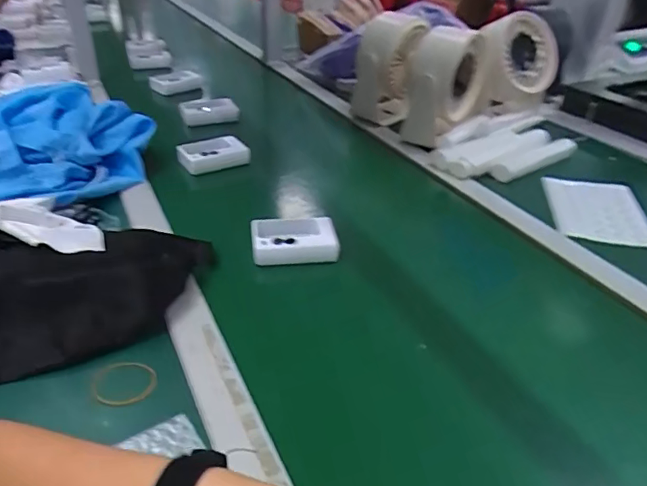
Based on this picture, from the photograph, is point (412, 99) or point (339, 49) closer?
point (412, 99)

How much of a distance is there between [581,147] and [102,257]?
0.722 meters

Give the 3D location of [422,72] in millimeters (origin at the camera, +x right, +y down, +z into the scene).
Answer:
(159, -277, 842)

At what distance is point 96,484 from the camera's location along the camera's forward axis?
0.261 m

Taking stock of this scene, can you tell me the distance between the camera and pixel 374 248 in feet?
3.119

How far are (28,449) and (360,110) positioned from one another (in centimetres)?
82.9

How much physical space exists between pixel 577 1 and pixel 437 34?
1.591 ft

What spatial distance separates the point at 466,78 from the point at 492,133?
96 mm

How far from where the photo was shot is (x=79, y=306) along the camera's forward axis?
450 mm

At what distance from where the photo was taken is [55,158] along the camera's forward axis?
622 millimetres

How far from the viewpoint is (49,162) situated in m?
0.622

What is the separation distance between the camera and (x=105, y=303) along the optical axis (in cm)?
45.6

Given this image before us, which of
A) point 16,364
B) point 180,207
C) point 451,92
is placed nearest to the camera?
point 16,364

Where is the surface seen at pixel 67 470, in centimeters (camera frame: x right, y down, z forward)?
(-13.4, 11.9, 26.2)

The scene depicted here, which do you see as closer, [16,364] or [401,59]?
[16,364]

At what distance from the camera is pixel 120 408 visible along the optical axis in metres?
0.409

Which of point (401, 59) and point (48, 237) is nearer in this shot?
point (48, 237)

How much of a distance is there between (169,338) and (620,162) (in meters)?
0.747

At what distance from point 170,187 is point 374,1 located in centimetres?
65.2

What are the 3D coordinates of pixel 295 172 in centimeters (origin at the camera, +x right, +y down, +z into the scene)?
(-5.8, -14.6, 105.7)

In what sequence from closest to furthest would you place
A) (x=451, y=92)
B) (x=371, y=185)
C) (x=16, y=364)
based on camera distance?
(x=16, y=364), (x=451, y=92), (x=371, y=185)

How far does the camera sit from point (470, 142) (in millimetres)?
801

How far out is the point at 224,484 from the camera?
0.815 feet
